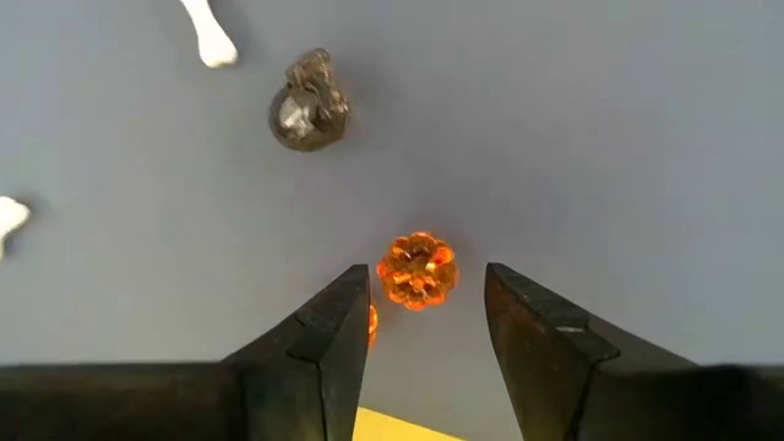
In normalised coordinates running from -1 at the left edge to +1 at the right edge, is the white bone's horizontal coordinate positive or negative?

negative

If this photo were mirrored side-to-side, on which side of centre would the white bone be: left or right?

right

